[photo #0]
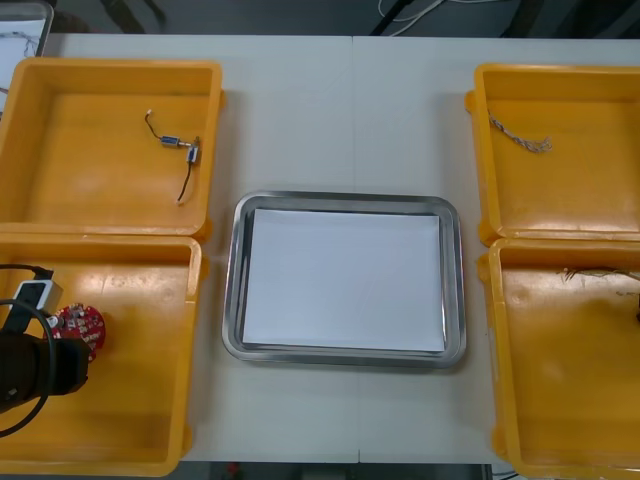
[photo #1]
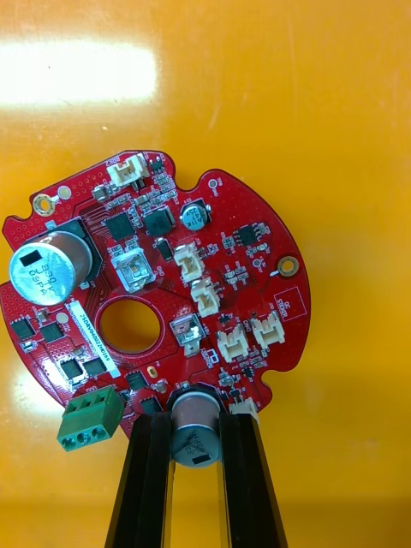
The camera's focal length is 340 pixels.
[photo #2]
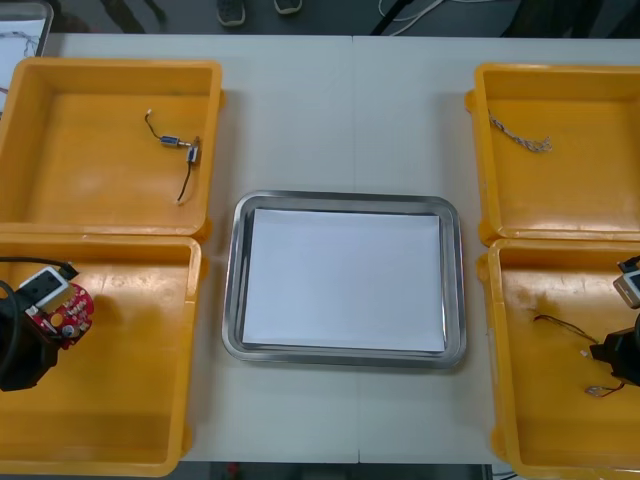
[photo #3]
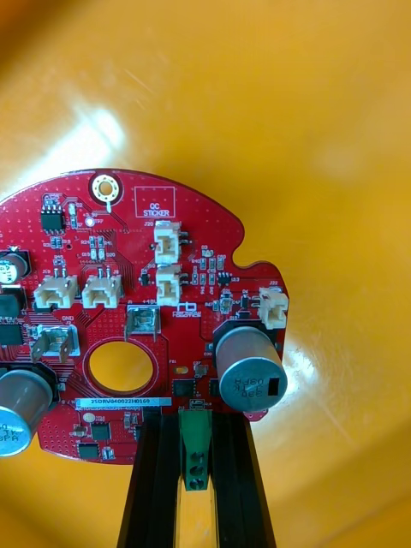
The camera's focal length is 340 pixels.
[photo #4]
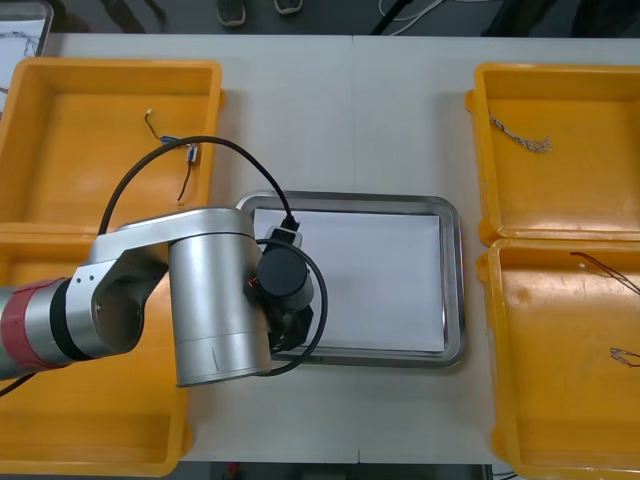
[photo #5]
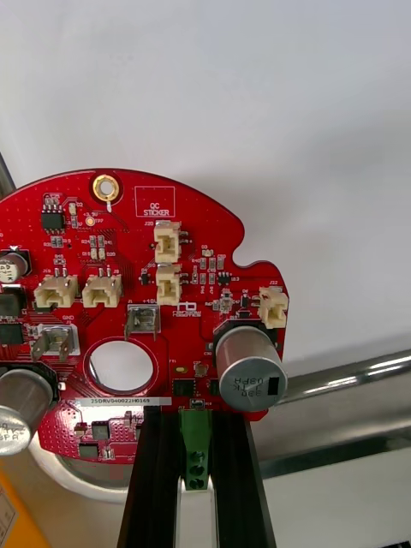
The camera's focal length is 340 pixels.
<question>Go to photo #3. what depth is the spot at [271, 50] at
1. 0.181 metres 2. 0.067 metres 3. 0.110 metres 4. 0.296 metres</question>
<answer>3.</answer>
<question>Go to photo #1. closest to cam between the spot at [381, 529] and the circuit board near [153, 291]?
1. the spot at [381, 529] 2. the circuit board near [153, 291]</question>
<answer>2.</answer>
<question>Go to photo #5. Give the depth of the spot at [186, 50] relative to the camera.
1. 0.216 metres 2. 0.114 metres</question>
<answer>2.</answer>
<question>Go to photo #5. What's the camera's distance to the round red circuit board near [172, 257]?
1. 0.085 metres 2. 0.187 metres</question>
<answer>1.</answer>
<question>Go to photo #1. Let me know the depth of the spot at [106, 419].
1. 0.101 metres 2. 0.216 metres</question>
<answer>1.</answer>
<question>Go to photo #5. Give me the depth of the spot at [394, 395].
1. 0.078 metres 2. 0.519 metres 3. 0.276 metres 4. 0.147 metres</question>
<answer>4.</answer>
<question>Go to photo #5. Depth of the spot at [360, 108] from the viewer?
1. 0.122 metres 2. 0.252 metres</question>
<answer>1.</answer>
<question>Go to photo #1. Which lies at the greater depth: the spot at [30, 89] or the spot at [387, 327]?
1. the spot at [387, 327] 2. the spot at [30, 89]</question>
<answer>1.</answer>
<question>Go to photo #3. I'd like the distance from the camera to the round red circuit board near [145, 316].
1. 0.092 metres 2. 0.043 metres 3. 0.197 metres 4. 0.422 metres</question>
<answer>1.</answer>
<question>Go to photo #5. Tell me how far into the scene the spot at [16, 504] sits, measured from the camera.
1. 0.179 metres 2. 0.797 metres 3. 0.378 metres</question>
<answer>1.</answer>
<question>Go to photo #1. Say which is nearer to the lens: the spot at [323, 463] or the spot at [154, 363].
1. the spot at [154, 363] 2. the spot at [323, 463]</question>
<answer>1.</answer>
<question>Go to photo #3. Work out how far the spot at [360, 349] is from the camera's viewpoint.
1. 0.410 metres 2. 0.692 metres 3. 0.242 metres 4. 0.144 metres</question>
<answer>4.</answer>
